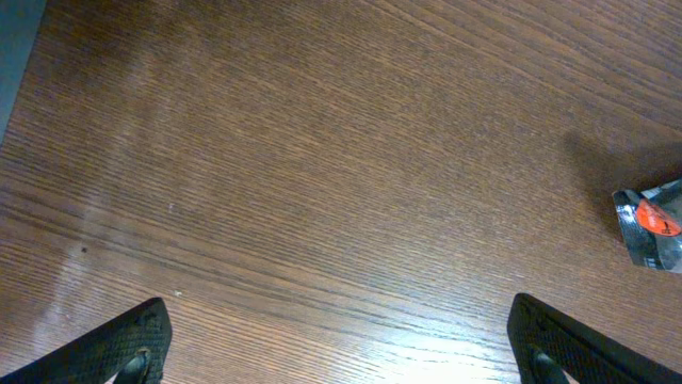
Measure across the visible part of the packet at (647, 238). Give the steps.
Physical size ≈ 4.2 cm
Edge pixels: (647, 190), (647, 266)
Size in the image = 266 − 190 = 76 px
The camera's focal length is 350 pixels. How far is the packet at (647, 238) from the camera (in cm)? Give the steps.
Depth = focal length × physical size / size in the image = 350 × 4.2 / 76 = 19.3 cm
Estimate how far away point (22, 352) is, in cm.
18.2
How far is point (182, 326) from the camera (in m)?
0.19
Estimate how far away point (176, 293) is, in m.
0.18
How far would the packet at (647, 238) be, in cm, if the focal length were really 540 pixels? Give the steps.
Depth = focal length × physical size / size in the image = 540 × 4.2 / 76 = 29.8 cm
